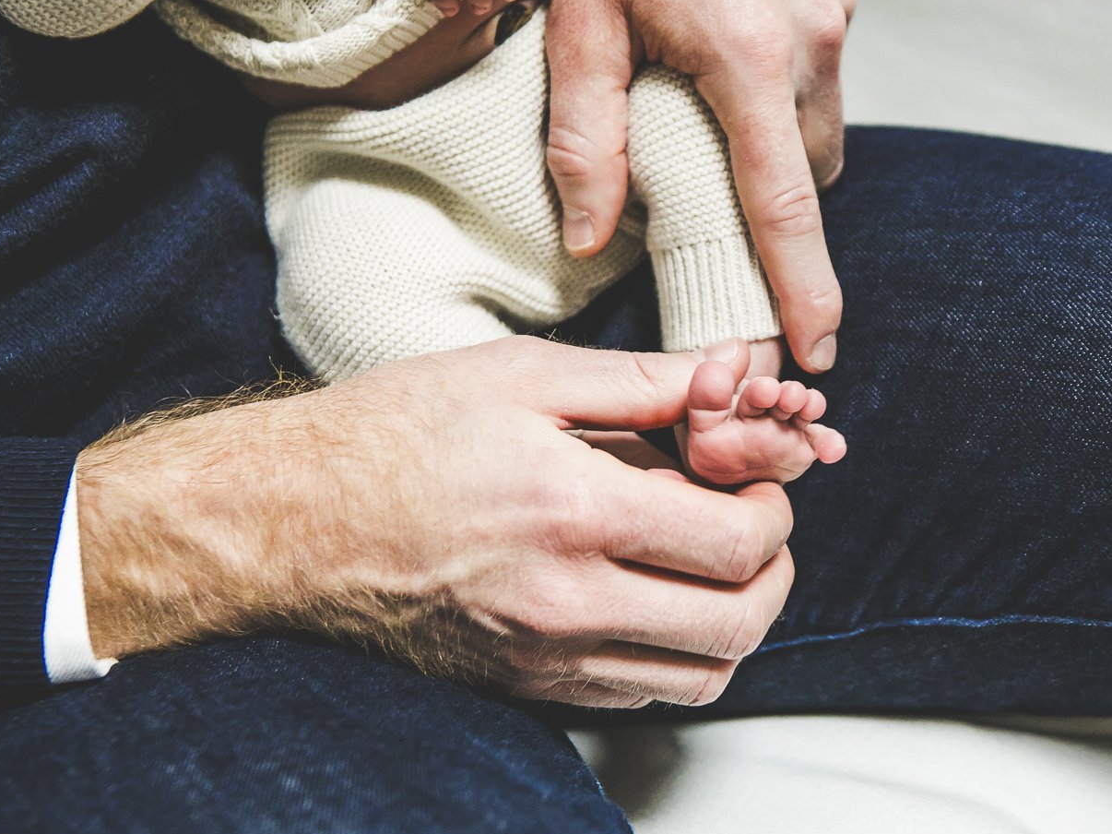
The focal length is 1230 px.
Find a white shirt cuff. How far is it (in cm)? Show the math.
Position in the image: (70, 610)
Opposite edges: (73, 471), (73, 682)
Apparent size = 682 − 471 = 211 px
Physical size ≈ 6.3 cm
Depth = focal length × physical size / apparent size = 1230 × 6.3 / 211 = 36.7 cm
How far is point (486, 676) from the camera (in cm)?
40.1
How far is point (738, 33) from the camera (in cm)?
42.6
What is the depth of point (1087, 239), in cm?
44.8
